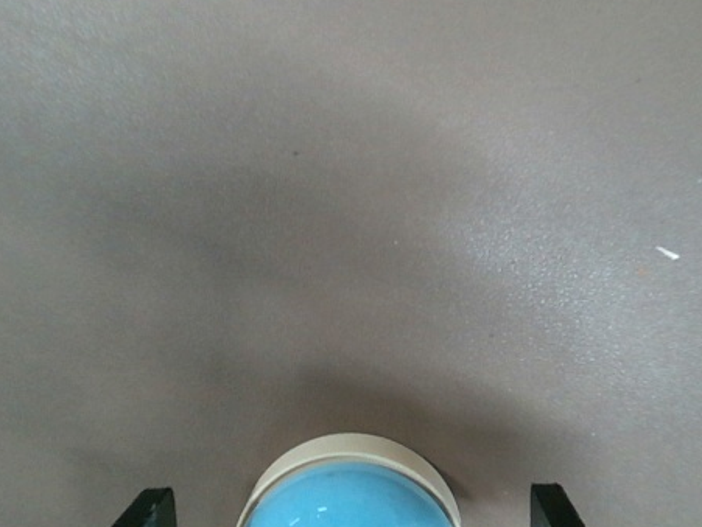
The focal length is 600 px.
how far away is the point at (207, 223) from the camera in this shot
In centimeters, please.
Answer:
about 16.8 centimeters
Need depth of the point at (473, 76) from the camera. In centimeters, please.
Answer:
about 15.9 centimeters
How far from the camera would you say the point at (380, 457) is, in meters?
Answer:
about 0.156 meters
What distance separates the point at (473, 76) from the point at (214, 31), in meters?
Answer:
about 0.071 meters
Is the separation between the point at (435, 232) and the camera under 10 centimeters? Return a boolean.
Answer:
false
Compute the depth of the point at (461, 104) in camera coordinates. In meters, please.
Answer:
about 0.160 meters
